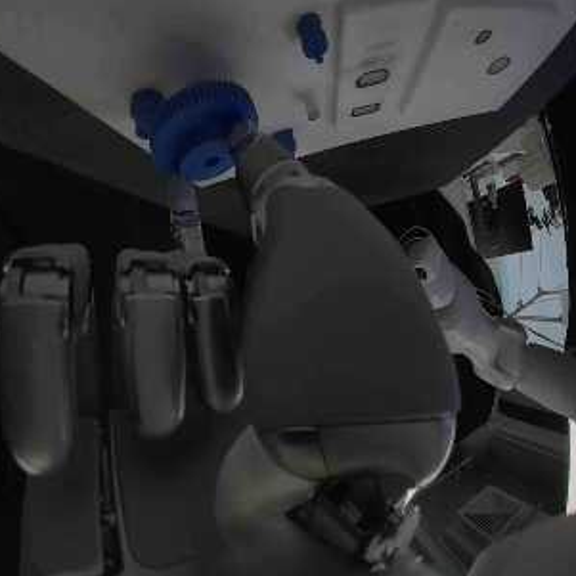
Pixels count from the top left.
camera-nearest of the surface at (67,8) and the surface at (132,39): The surface at (67,8)
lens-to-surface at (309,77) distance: 15 cm
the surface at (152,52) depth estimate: 9 cm
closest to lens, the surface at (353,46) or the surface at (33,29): The surface at (33,29)
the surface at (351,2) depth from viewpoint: 9 cm
